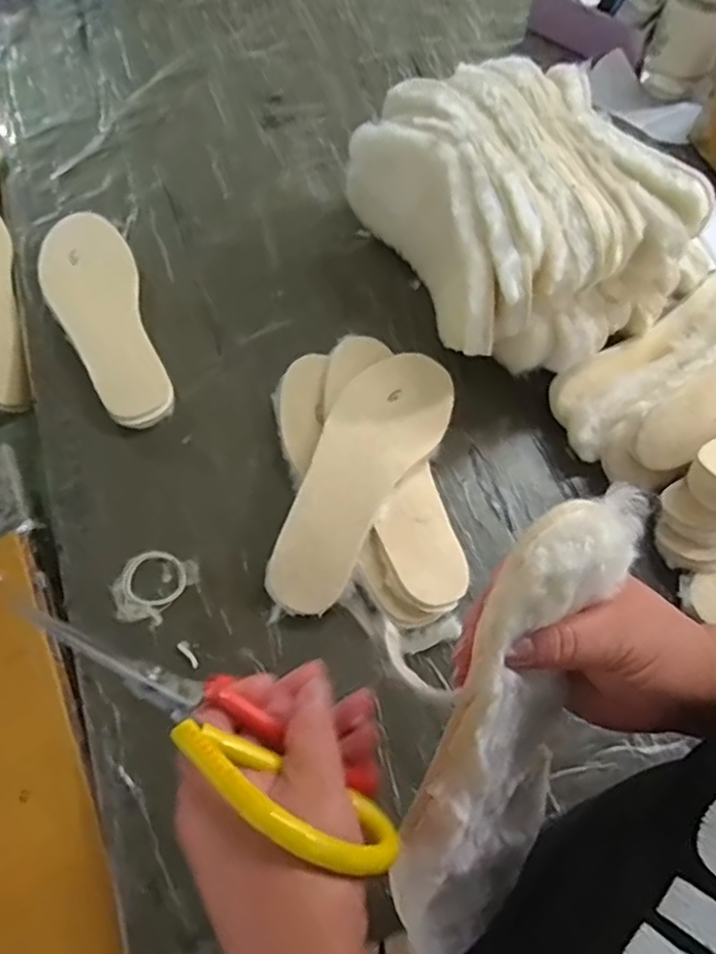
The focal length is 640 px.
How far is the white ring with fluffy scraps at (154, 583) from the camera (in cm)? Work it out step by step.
Edge pixels: (112, 582), (197, 582)
Real span: about 7.3 cm
Apparent span = 197 - 112 = 85 px
Depth = focal length * real span / apparent span = 640 * 7.3 / 85 = 55.0 cm
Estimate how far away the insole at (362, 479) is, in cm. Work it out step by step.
Edge pixels: (429, 356), (273, 600)
Real span: about 25.4 cm
Apparent span = sqrt((429 - 273)^2 + (600 - 356)^2) = 290 px
Depth = focal length * real span / apparent span = 640 * 25.4 / 290 = 56.1 cm
